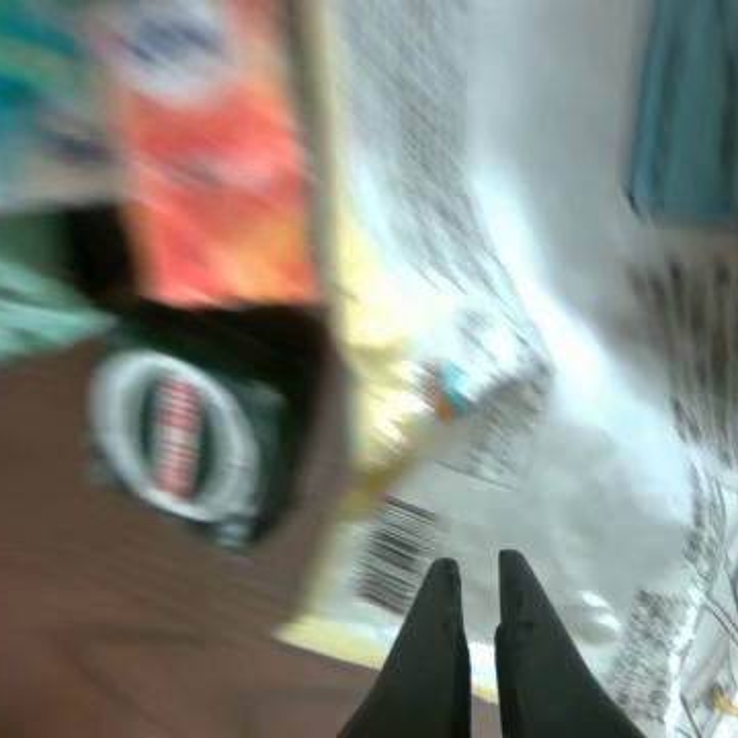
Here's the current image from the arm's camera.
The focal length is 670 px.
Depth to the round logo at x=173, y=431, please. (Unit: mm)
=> 200 millimeters
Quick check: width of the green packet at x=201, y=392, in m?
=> 0.066 meters
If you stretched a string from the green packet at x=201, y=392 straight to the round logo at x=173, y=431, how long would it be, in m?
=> 0.020 meters
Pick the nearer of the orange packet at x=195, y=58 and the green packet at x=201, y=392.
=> the orange packet
